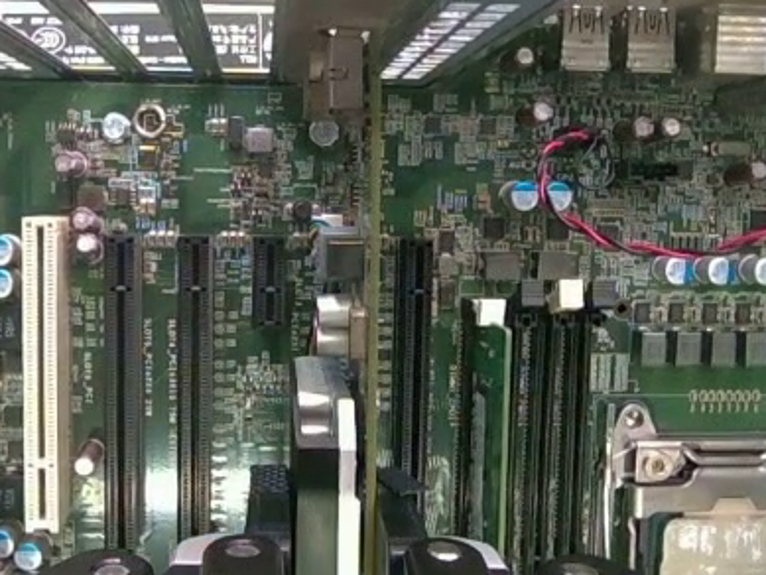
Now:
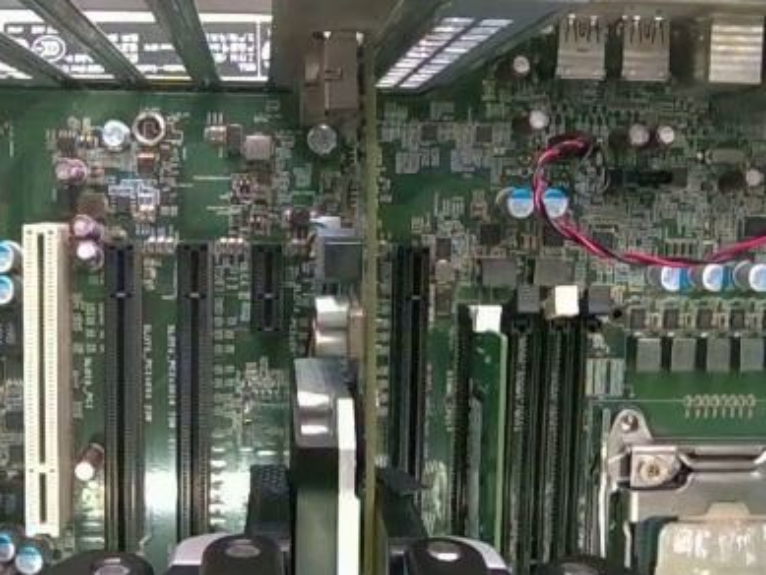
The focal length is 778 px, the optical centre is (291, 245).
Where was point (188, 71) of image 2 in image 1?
[189, 63]
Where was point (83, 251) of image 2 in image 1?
[83, 244]
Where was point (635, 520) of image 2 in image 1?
[639, 516]
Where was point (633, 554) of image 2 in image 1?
[637, 550]
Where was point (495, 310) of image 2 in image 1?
[498, 303]
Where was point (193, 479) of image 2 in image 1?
[194, 475]
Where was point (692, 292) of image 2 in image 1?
[697, 286]
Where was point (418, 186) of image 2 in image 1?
[421, 178]
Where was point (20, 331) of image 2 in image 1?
[19, 325]
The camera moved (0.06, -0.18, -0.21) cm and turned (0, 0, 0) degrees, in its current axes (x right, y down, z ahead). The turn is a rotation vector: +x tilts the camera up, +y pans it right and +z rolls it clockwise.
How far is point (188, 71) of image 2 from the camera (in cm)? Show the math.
Match in image 1: (189, 63)
Lens distortion: small
With the camera's turn undone = (189, 63) rotated by (0, 0, 0) degrees = (189, 63)
Parallax in y = 63 - 71 = -8 px, too small to triangulate
Estimated depth ~ 19.5 cm
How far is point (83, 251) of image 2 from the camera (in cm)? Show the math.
Match in image 1: (83, 244)
Lens distortion: small
With the camera's turn undone = (83, 244) rotated by (0, 0, 0) degrees = (83, 244)
Parallax in y = 244 - 251 = -7 px, too small to triangulate
Estimated depth ~ 21.2 cm
